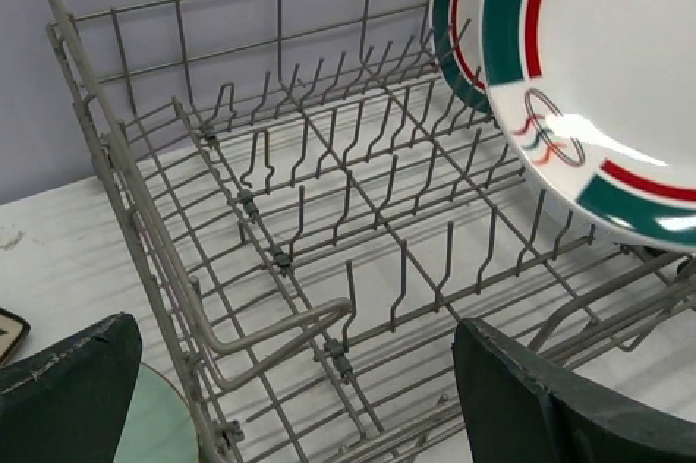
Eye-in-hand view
Left/right offset of the rack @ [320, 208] with respect to the end effector? -> 0.9 centimeters right
Sideways adjustment for the white oval plate @ [639, 31]? -> 14.7 centimeters right
fingertips to the rack, forward component along the tool axis only? -> 33.8 centimeters
find the forward offset of the white oval plate @ [639, 31] from the fingertips along the gripper's axis -> 15.8 centimeters
